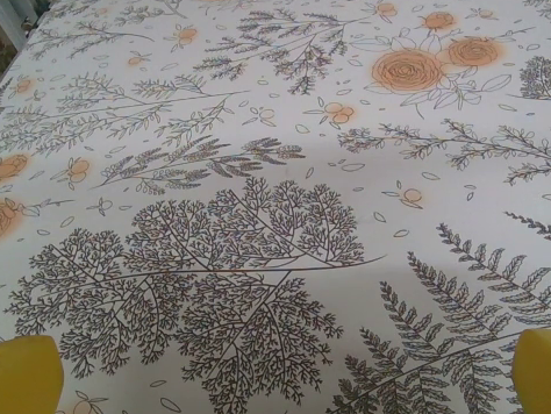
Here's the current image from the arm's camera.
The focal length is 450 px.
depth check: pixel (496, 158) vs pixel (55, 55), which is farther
Comparing pixel (496, 158) with pixel (55, 55), the object at greater depth is pixel (55, 55).
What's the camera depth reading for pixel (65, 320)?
Judging by eye, pixel (65, 320) is 19.1 cm from the camera.
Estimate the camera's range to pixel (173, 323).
Measured from the camera, pixel (173, 323) is 18.3 cm away.
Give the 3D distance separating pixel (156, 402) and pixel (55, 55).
Going straight from pixel (156, 402) to pixel (55, 55) covers 27.2 cm.
